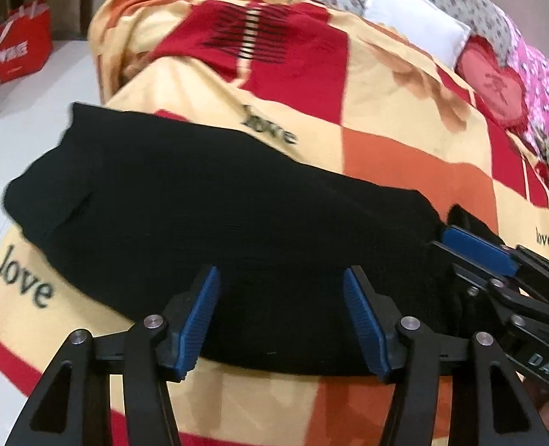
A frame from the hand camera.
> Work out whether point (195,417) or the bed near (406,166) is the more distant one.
The bed near (406,166)
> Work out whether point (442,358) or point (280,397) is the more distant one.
Point (280,397)
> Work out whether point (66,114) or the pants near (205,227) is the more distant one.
Point (66,114)
